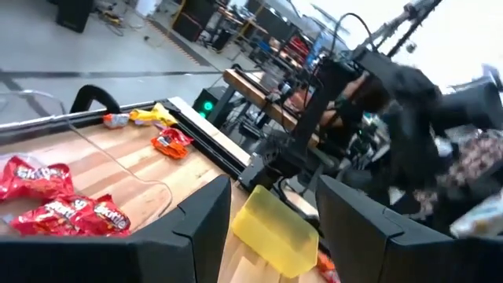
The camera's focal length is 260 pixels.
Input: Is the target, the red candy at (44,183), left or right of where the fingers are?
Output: Left.
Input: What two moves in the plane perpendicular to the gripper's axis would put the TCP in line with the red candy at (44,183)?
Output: Left by 11.8 in and down by 4.5 in.
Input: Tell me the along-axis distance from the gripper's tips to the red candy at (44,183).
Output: Approx. 8.3 in.
